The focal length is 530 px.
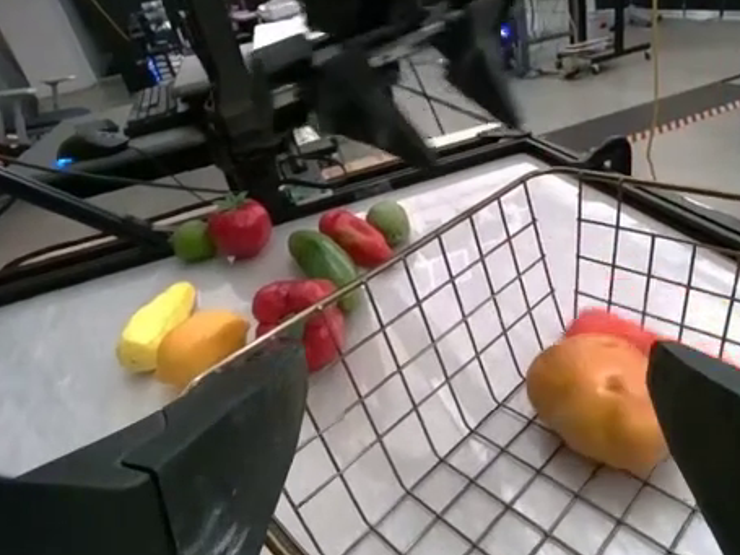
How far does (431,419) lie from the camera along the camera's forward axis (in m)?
0.348

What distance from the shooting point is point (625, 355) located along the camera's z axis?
286 millimetres

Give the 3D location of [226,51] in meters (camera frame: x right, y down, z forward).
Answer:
(-0.152, -0.245, 0.588)

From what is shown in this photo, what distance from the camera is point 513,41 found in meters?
4.475

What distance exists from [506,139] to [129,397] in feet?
1.871

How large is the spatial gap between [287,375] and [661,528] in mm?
246

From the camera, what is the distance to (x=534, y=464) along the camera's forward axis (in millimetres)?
298

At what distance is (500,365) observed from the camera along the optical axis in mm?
377

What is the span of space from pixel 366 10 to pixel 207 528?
298mm

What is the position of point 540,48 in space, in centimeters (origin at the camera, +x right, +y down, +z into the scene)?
(158.7, -212.2, 470.9)

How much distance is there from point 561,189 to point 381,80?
0.379 metres

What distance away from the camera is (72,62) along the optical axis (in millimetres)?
4632

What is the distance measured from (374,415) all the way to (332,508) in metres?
0.073

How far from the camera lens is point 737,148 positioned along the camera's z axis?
2.457 meters

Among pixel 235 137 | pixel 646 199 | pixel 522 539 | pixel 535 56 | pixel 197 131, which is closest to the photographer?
pixel 522 539

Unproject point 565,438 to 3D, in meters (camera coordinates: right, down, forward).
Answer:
(0.113, 0.093, 0.292)

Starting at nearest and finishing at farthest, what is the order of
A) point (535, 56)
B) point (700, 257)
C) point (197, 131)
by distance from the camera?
point (700, 257) → point (197, 131) → point (535, 56)

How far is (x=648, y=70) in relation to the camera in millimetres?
3830

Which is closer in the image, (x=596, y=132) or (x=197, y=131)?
(x=197, y=131)

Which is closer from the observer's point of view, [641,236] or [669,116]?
[641,236]

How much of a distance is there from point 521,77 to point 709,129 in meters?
2.019

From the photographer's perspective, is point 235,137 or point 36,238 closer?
point 235,137

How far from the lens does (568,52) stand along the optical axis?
416.3 centimetres
